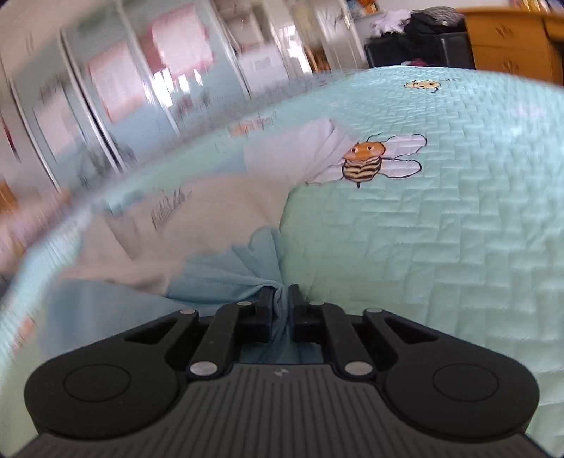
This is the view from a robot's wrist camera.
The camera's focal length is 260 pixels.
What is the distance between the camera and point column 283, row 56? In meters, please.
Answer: The camera depth at point column 283, row 56 is 2.01 m.
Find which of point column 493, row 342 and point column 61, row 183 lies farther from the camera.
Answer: Comparing how far point column 493, row 342 and point column 61, row 183 are from the camera, the farther is point column 61, row 183.
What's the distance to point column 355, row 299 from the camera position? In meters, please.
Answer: Seen from the camera, point column 355, row 299 lies at a depth of 0.15 m.
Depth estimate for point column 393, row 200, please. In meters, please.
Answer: From the viewpoint of this photo, point column 393, row 200 is 0.20 m away.
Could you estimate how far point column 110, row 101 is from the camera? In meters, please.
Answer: The depth of point column 110, row 101 is 1.75 m.
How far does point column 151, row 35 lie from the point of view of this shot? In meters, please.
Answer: The camera depth at point column 151, row 35 is 1.58 m.
